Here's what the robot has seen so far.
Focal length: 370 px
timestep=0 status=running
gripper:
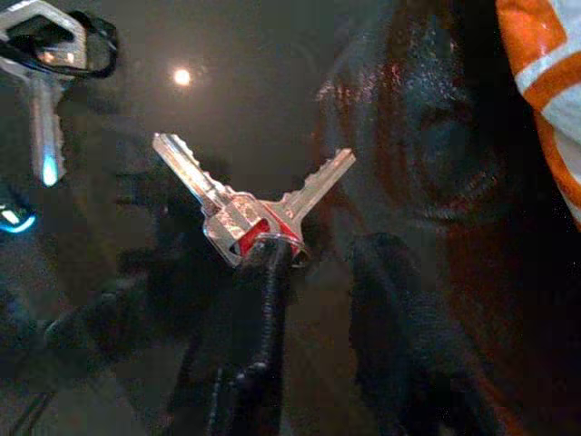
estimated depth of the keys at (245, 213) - 112 mm.
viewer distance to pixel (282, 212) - 118 mm.
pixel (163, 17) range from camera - 116 mm.
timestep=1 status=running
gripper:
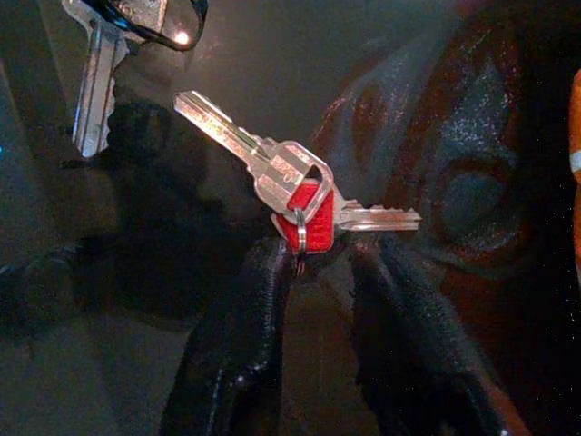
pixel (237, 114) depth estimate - 106 mm.
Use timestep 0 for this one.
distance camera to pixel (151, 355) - 118 mm.
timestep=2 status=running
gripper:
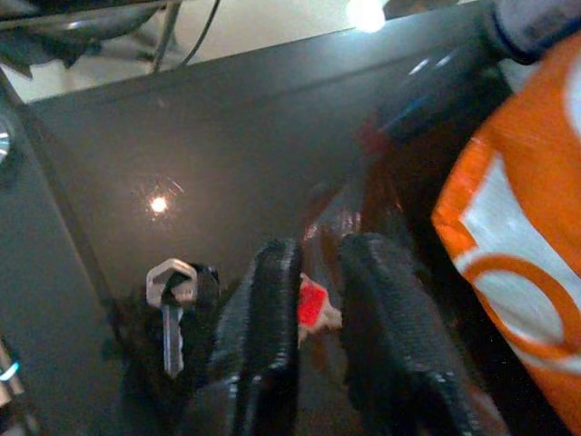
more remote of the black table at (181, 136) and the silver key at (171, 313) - The black table.
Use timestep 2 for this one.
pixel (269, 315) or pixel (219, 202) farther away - Pixel (219, 202).
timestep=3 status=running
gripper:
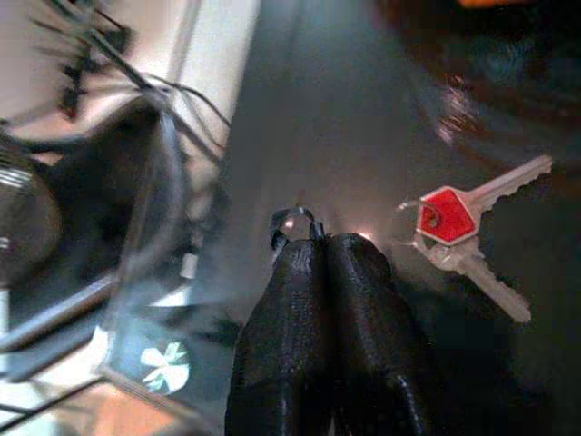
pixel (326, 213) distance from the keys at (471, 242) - 65 mm.
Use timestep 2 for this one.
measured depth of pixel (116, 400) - 154 mm.
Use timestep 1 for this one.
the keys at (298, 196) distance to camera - 107 mm.
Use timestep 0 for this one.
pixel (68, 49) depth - 101 mm.
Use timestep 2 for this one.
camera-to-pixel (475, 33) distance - 296 mm.
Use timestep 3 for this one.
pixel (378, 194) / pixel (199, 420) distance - 142 mm.
